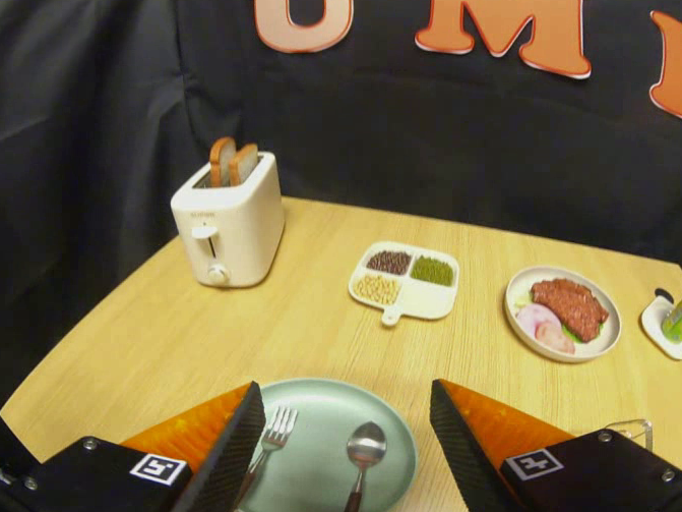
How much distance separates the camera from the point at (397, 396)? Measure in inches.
14.0
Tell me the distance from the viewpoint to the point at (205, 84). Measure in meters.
0.774
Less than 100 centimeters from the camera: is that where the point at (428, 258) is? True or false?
true
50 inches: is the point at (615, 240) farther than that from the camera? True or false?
false
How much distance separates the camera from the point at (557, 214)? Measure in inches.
25.6
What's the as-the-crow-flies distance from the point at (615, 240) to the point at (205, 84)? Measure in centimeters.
118.6
